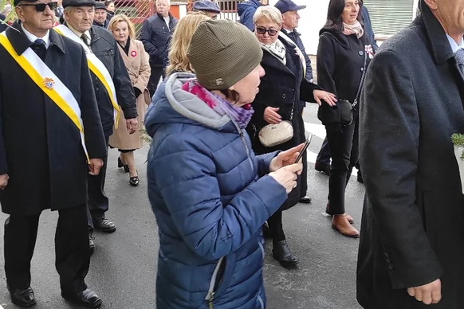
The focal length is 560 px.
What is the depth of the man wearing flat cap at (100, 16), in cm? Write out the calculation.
Opposite edges: (102, 1), (100, 27)
Physical size ≈ 36.3 cm
Size in pixels = sqrt((102 - 100)^2 + (27 - 1)^2) = 26 px
Depth = focal length * physical size / size in pixels = 560 * 36.3 / 26 = 781.8 cm
